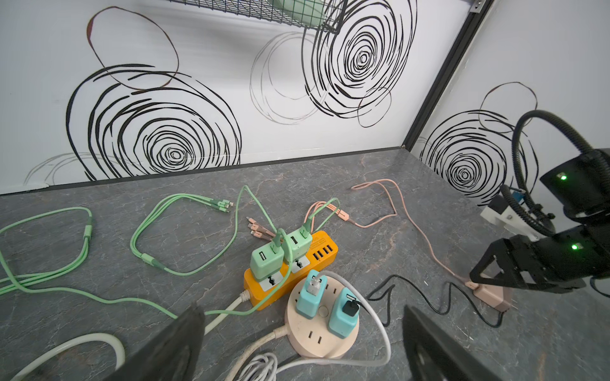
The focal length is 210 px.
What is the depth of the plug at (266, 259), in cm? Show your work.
Physical size ~ 4.1 cm
Opposite edges: (260, 247), (273, 273)
Apparent size = sqrt((273 - 260)**2 + (273 - 247)**2) = 29 px
Distance = focal length * physical size / apparent size = 210 * 4.1 / 29 = 29.7 cm
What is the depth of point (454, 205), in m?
0.572
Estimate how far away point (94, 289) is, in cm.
28.8
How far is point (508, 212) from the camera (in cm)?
35.4
